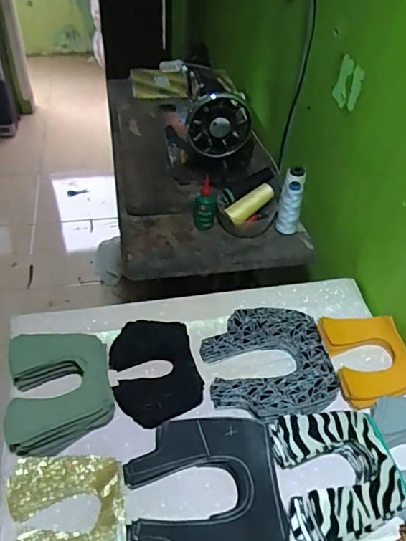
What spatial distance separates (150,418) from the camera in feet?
2.10

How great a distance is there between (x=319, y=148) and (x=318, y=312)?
15.25 inches

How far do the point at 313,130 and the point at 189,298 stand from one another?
47.7 centimetres

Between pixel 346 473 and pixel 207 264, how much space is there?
43.6 cm

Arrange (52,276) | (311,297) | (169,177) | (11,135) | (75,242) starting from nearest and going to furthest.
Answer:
1. (311,297)
2. (169,177)
3. (52,276)
4. (75,242)
5. (11,135)

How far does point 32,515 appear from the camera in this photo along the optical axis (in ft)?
1.85

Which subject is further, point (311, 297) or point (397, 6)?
point (311, 297)

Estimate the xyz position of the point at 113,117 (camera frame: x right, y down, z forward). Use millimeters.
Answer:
(-235, -403, 1236)

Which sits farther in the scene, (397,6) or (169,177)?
(169,177)

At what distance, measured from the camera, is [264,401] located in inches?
26.06

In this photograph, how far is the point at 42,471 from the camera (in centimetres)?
59.0

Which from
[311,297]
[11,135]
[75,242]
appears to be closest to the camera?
[311,297]

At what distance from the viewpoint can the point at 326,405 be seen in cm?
67.1

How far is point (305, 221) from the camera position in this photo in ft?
3.38

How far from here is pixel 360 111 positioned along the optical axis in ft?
2.67

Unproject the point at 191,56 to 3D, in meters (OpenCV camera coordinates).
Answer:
(-0.024, -0.461, 1.006)

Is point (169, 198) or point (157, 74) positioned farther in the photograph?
point (157, 74)

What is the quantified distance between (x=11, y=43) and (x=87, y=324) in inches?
73.46

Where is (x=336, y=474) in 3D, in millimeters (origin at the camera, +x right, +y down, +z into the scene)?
(179, 272, 623)

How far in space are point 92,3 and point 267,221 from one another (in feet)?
6.58

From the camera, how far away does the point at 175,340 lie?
748 mm

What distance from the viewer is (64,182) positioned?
245.4 centimetres

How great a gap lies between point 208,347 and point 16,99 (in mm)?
2054
